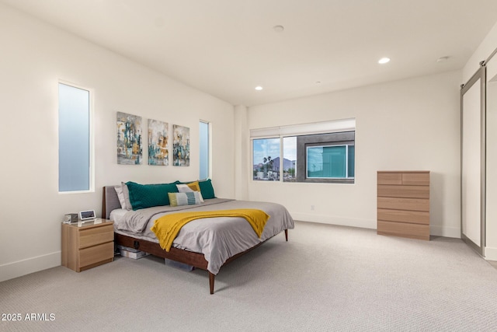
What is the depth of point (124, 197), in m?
3.430
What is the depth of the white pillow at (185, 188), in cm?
413.1
